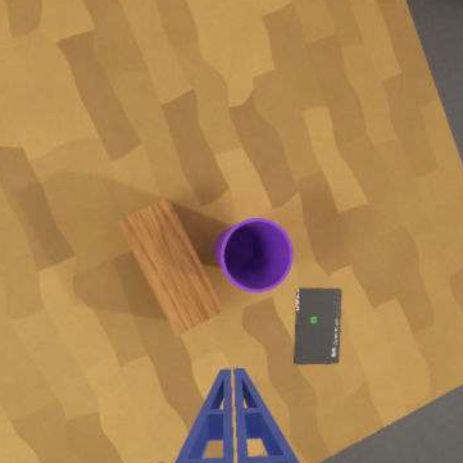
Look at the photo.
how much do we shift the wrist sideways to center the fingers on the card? About 0.102 m right, I think.
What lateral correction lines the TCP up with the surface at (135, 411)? Approximately 0.096 m left.
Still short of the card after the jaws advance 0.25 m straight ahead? Yes.
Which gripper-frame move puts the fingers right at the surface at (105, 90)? Head 0.123 m left, 0.146 m up and 0.332 m forward.
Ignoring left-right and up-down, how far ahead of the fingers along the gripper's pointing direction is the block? Around 0.260 m forward.
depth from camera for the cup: Roughly 0.468 m.
